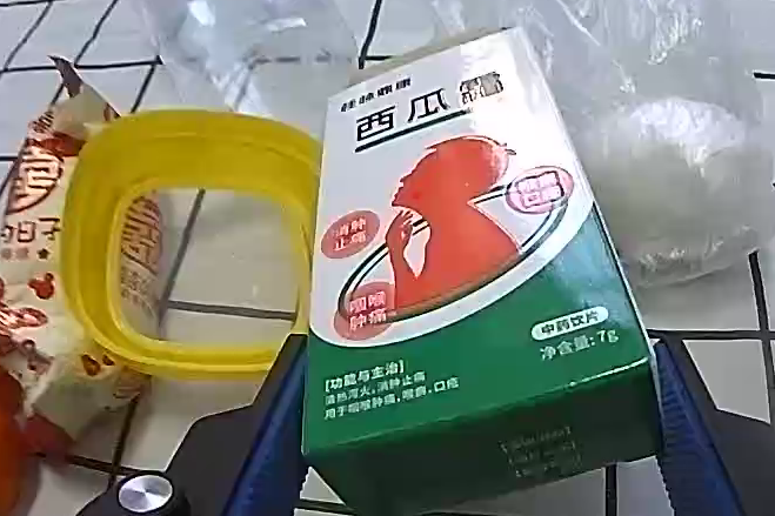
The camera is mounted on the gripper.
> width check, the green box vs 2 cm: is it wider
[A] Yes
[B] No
[A]
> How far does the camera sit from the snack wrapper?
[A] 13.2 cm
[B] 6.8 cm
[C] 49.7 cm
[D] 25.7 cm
[A]
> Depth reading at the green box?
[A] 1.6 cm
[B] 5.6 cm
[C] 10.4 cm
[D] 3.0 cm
[C]
